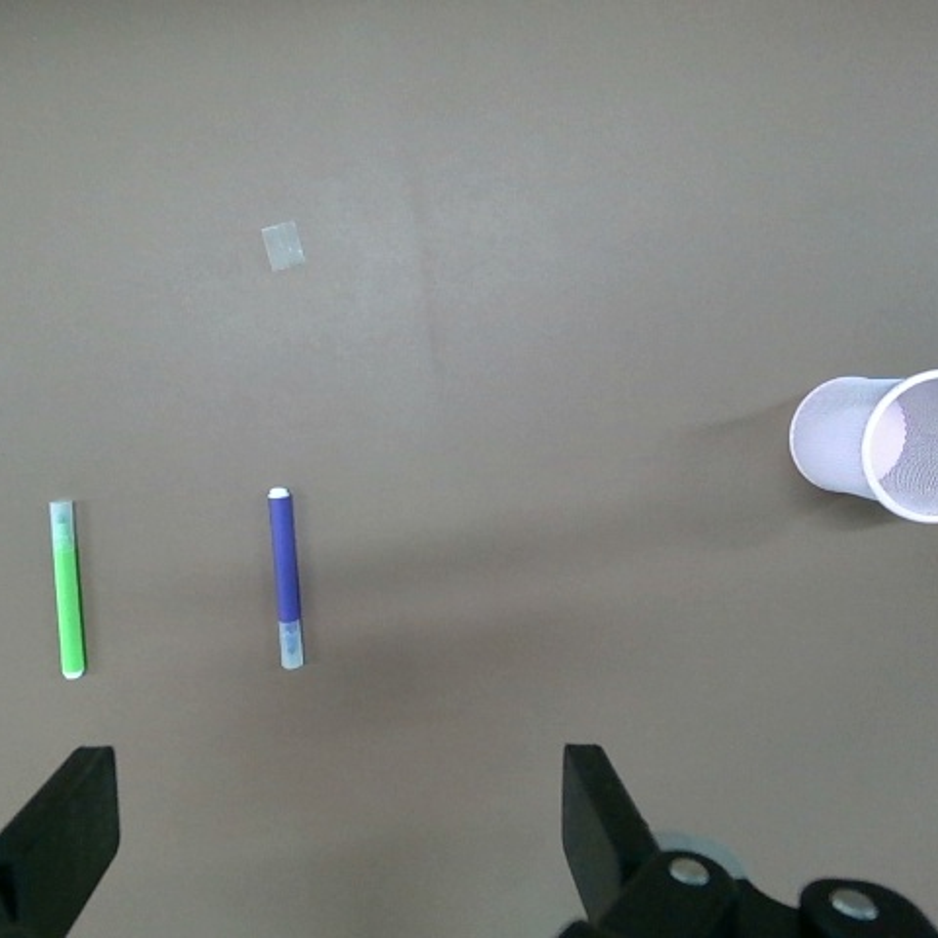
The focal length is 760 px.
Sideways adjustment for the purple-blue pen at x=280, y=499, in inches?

2.7 inches left.

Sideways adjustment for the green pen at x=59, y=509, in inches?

9.0 inches left.

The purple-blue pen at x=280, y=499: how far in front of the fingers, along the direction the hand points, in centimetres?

~37.7 centimetres.

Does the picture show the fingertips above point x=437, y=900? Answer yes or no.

Yes.

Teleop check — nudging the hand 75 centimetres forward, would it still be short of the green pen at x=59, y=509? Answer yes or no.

No.

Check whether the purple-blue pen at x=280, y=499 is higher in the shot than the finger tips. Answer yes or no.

Yes.

